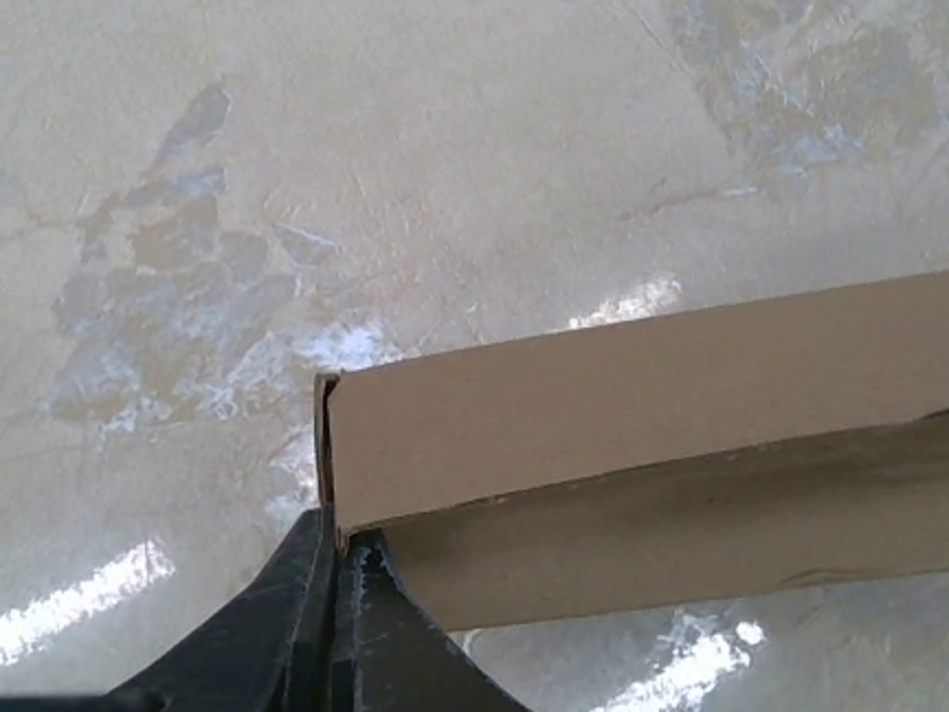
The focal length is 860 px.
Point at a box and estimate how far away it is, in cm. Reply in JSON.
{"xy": [662, 434], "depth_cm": 13.9}
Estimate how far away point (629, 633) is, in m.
0.241
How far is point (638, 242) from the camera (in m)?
0.264
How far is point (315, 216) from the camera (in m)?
0.266
